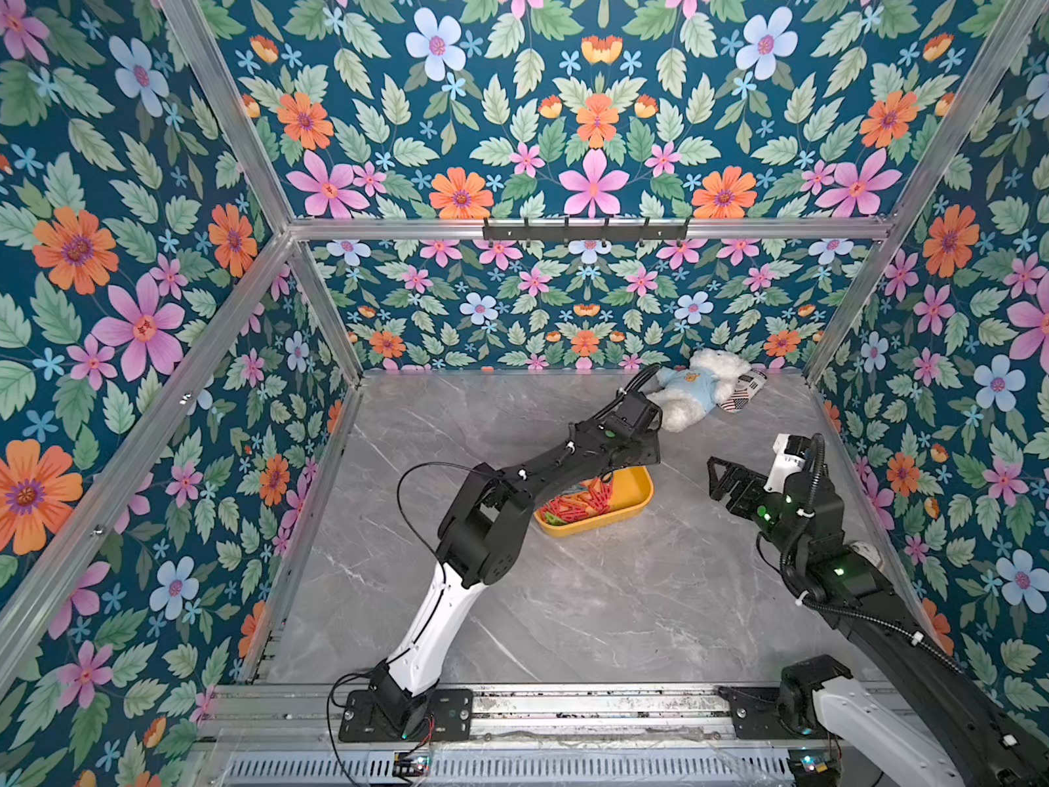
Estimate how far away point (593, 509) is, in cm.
97.4
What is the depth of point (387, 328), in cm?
116.1
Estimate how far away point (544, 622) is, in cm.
85.2
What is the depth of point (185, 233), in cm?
72.3
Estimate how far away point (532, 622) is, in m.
0.85
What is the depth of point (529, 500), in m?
0.59
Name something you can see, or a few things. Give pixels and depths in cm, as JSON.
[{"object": "patterned pouch near bear", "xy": [748, 383], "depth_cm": 115.9}, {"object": "black hook rail", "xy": [495, 231], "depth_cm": 93.4}]
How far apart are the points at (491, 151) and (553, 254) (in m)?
0.24
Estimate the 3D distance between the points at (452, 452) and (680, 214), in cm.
69.5
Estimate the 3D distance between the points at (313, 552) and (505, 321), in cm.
63.7
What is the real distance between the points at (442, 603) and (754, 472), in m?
0.47
